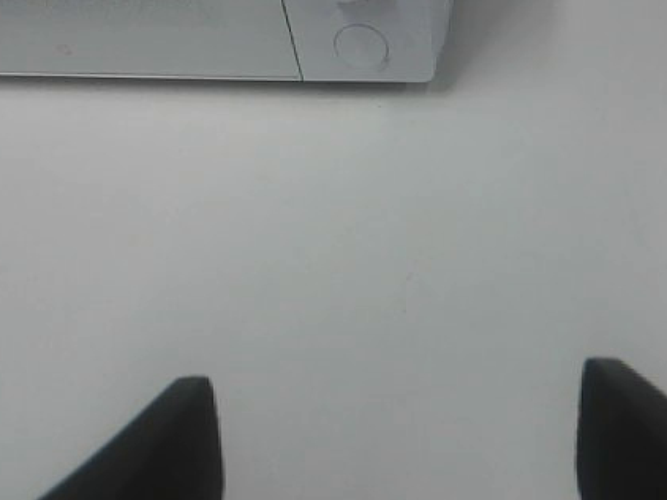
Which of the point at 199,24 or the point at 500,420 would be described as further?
the point at 199,24

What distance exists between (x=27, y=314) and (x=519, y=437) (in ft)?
0.936

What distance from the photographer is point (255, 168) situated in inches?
20.45

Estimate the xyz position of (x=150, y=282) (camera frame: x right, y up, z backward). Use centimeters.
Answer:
(-10.6, -1.9, -47.1)

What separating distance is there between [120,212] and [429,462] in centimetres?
25.9

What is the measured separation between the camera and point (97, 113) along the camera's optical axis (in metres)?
0.583

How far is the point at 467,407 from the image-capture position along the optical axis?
1.267 feet

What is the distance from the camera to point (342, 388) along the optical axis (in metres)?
0.405

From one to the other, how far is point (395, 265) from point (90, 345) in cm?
17.4

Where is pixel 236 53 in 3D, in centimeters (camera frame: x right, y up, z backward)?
(-6.5, 13.3, -53.4)

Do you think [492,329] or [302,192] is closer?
[492,329]

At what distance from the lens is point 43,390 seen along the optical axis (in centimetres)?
43.6

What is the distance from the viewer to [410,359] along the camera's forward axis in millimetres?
409

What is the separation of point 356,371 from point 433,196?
12.7 centimetres

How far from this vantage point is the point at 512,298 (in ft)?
1.384

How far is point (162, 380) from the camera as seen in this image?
0.427 meters

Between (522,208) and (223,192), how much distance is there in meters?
0.189

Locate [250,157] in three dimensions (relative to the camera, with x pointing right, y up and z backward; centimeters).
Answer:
(-5.5, 6.2, -52.7)

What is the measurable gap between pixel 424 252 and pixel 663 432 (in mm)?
359

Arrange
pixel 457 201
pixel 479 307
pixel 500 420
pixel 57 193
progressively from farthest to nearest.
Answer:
pixel 57 193 > pixel 457 201 > pixel 479 307 > pixel 500 420

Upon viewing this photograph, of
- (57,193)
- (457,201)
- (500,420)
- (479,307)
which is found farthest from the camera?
(57,193)

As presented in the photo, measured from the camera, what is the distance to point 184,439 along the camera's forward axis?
0.104 metres

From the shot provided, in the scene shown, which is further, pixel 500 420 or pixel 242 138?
pixel 242 138
